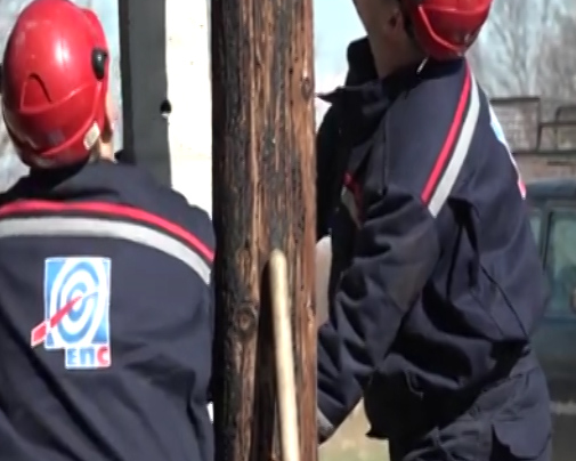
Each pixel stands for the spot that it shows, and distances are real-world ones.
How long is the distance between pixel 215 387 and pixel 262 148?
581 millimetres

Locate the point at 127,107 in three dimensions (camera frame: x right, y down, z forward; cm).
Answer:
(-46, -35, 562)

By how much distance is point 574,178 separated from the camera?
12554 mm

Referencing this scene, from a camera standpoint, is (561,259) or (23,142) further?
(561,259)

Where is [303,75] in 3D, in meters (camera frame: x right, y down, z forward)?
(0.04, -0.37, 4.64)

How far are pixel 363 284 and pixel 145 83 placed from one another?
4.18ft

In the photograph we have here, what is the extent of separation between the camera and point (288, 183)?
4637 millimetres

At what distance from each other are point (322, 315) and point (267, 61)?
3.13 ft

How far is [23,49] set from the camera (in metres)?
4.36

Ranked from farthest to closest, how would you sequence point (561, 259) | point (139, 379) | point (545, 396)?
1. point (561, 259)
2. point (545, 396)
3. point (139, 379)

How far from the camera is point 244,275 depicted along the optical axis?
182 inches

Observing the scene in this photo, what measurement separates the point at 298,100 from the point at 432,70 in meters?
0.40

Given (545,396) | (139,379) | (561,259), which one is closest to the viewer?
(139,379)

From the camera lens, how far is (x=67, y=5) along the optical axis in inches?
175

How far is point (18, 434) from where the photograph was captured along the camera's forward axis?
4173mm

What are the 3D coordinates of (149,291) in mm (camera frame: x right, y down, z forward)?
(-298, 132, 4223)

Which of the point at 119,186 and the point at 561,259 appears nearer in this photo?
the point at 119,186

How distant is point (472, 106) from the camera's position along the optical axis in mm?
4804

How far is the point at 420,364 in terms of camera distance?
4.75 meters

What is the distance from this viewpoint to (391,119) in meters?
4.76

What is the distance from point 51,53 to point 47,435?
0.85m

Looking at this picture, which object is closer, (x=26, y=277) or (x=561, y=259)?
(x=26, y=277)

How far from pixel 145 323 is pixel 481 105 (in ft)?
3.76
